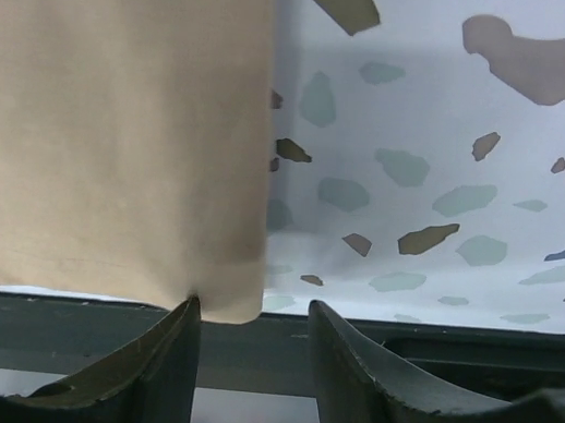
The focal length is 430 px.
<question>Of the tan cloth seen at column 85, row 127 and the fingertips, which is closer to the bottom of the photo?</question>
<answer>The fingertips are closer to the bottom edge than the tan cloth seen at column 85, row 127.</answer>
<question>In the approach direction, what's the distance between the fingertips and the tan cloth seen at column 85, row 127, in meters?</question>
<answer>0.009 m in the pointing direction.</answer>
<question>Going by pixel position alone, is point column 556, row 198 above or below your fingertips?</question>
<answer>Point column 556, row 198 appears above the fingertips in the picture.</answer>
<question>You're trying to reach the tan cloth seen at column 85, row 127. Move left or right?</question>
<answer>left</answer>
